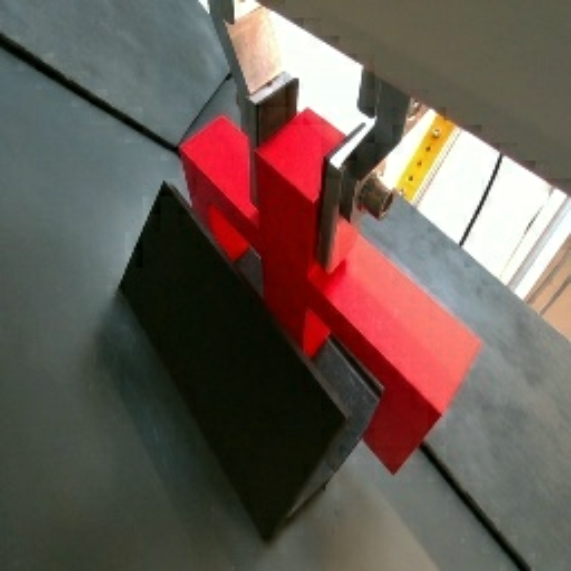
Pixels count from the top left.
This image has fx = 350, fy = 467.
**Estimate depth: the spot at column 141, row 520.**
I'd estimate 4.0 in.

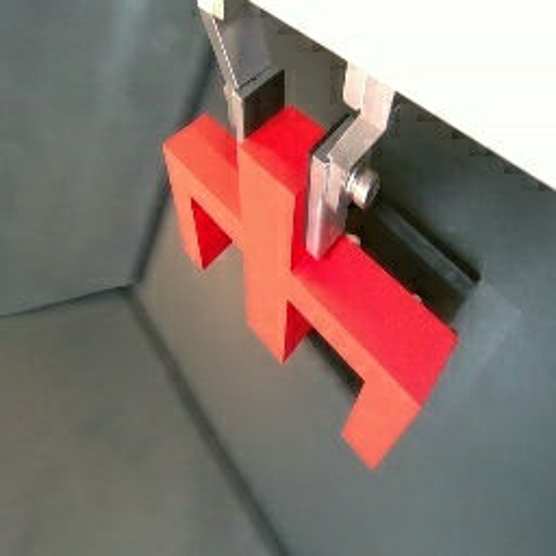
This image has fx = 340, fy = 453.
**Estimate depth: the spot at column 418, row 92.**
I'd estimate 2.8 in.

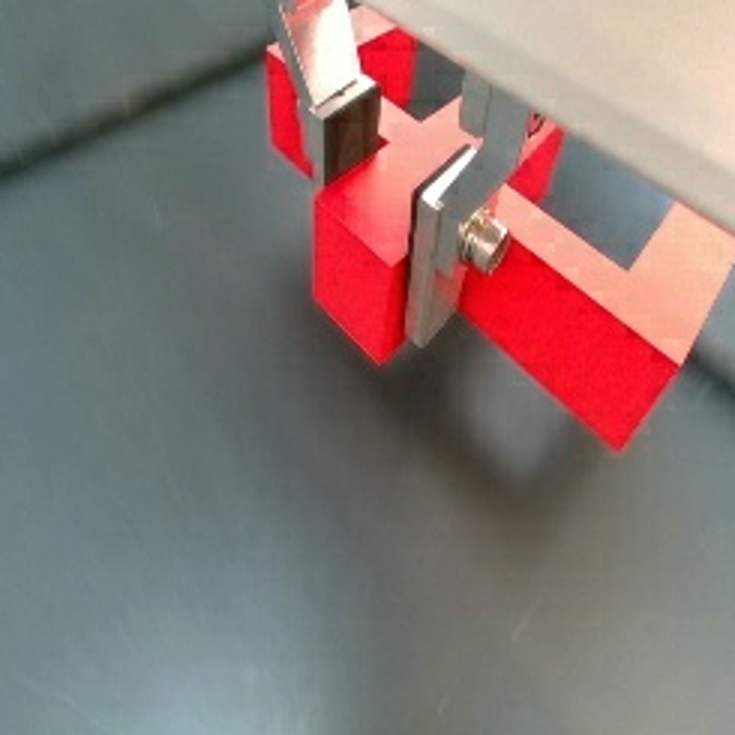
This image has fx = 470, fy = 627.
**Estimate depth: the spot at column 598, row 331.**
I'd estimate 5.2 in.

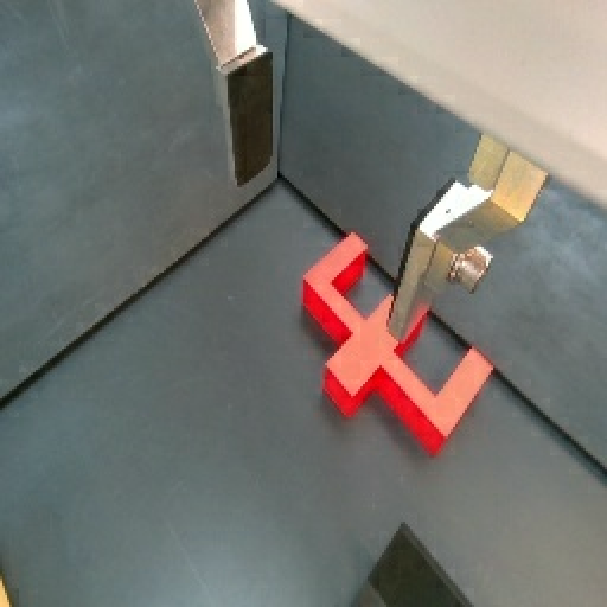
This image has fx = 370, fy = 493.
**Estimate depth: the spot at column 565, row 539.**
I'd estimate 10.6 in.

